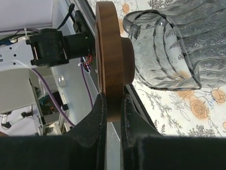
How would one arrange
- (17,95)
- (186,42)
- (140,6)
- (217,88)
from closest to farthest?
(186,42)
(217,88)
(140,6)
(17,95)

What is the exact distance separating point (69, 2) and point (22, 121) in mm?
2994

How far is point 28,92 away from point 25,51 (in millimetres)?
2058

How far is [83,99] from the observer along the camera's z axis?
2.306 feet

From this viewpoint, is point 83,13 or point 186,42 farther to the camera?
point 83,13

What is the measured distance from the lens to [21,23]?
30.64 inches

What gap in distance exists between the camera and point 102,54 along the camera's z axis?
0.418ft

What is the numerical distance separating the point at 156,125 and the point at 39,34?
1.078 ft

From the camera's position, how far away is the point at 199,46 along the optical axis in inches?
6.33

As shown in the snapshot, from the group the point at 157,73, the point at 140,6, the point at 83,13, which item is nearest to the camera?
the point at 157,73

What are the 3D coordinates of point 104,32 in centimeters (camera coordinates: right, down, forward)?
(-0.5, -3.4, 12.6)

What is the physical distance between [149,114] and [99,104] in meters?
0.277

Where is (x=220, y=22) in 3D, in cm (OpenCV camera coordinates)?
(9.9, -5.7, 17.7)

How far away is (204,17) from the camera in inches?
6.79

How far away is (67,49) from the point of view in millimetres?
482

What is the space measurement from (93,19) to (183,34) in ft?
1.247

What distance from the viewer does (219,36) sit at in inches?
6.78

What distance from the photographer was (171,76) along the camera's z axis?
0.175 metres

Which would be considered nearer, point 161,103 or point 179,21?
point 179,21

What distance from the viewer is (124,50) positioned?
14.1 centimetres

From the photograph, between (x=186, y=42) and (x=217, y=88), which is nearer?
(x=186, y=42)

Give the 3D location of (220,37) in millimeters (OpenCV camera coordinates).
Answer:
(96, -42, 173)

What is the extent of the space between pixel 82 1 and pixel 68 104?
503mm
